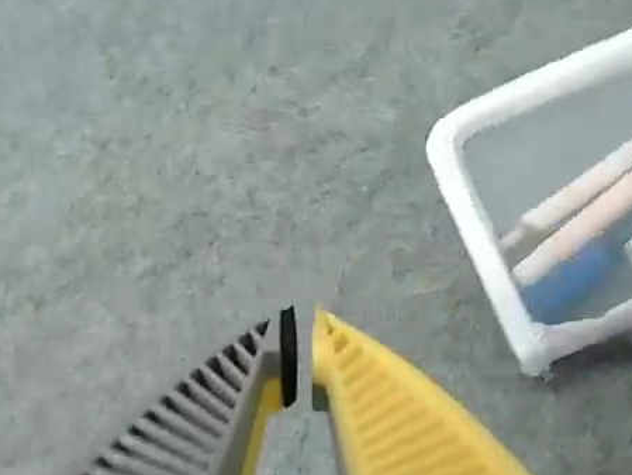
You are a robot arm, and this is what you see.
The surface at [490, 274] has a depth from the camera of 245 mm.
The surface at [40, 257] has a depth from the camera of 330 mm.
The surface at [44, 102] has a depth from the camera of 371 mm.
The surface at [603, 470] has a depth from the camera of 238 mm.
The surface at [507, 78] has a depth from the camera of 309 mm.
